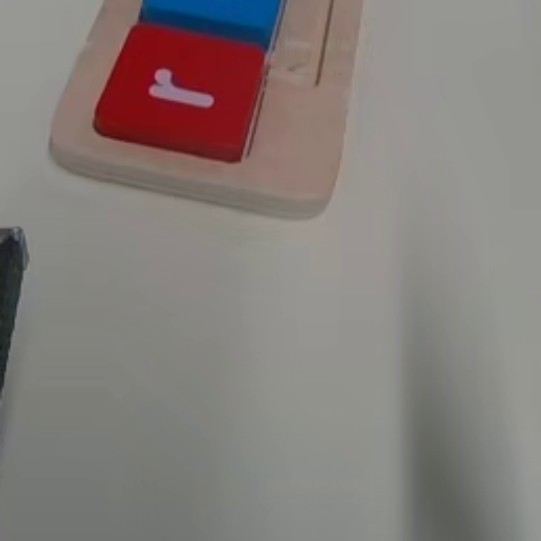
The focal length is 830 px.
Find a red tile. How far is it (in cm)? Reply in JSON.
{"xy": [183, 91], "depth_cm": 18.5}
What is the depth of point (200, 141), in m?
0.177
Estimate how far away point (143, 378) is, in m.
0.152
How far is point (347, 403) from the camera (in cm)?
15.2
